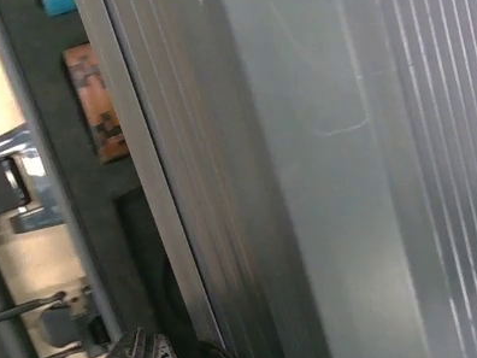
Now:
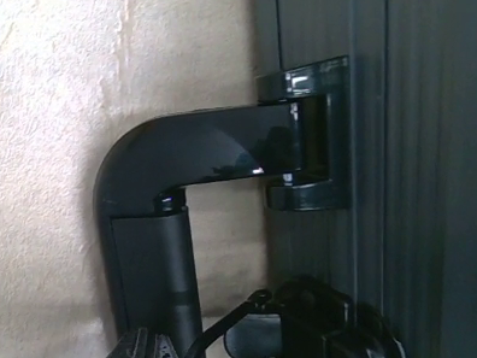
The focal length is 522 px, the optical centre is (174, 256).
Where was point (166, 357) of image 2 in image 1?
on the gripper
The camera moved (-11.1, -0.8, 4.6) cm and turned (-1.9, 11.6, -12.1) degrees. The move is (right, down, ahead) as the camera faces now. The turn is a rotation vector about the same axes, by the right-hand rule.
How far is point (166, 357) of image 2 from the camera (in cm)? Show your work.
Same point in image 1: it moves with the camera, so can't triangulate
Depth by eye ≈ 11.8 cm
